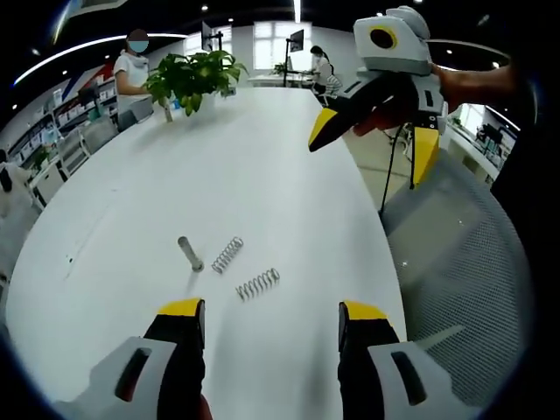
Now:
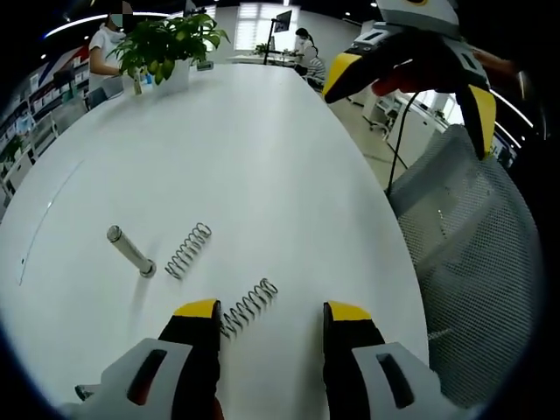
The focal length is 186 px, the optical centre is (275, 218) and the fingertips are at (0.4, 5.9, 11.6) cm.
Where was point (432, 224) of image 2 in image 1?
[426, 234]
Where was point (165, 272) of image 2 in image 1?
[211, 269]
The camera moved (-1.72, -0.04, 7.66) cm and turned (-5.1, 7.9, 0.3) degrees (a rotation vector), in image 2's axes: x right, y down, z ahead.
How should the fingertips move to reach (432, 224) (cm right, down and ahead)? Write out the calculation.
In image 1: (426, 234)
Lens distortion: too large to triangulate
Estimated depth ≈ 18.3 cm
Right of the camera ≈ 21.2 cm
Down from the camera ≈ 0.8 cm
Offset = (right, down, depth) - fingertips = (21.2, 0.8, 18.3) - (0.4, 5.9, 11.6) = (20.8, -5.1, 6.7) cm
Is that point where the fingertips would close? no
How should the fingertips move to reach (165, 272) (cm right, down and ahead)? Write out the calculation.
In image 1: (211, 269)
Lens distortion: too large to triangulate
Estimated depth ≈ 13.0 cm
Right of the camera ≈ -9.1 cm
Down from the camera ≈ 4.5 cm
Offset = (right, down, depth) - fingertips = (-9.1, 4.5, 13.0) - (0.4, 5.9, 11.6) = (-9.5, -1.4, 1.4) cm
Is that point where the fingertips would close? no
